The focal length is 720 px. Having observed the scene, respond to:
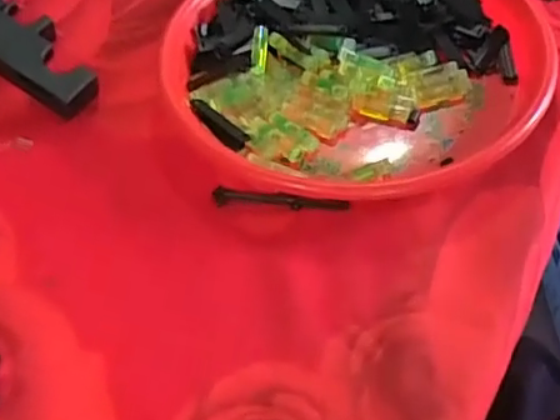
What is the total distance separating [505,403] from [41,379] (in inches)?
10.30

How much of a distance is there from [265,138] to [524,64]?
0.179 metres

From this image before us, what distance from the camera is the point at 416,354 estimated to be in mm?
352

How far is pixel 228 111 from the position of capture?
45.1 centimetres

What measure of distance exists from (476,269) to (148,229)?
18.7 centimetres

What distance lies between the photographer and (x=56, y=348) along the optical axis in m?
0.381

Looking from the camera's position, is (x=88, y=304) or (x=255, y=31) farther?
(x=255, y=31)

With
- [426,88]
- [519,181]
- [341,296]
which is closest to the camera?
[341,296]

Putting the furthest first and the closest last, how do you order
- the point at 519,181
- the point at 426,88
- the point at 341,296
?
the point at 426,88 > the point at 519,181 > the point at 341,296

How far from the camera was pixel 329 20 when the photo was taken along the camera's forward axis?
488mm

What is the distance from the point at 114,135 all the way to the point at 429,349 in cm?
24.2

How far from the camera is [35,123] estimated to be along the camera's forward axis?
477mm

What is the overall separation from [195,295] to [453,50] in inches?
9.30

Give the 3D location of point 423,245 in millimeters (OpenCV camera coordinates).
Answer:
(78, 20, 390)

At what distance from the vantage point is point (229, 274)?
1.294ft

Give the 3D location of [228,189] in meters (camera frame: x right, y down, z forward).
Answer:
(-0.030, -0.012, 0.423)

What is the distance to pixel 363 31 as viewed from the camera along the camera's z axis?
19.15 inches

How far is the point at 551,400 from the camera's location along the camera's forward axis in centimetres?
43.5

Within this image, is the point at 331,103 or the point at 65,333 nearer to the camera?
the point at 65,333

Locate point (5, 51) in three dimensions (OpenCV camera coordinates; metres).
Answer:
(-0.169, -0.099, 0.464)

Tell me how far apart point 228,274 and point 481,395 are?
145mm

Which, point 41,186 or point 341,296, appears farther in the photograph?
point 41,186

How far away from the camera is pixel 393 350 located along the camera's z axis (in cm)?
35.6
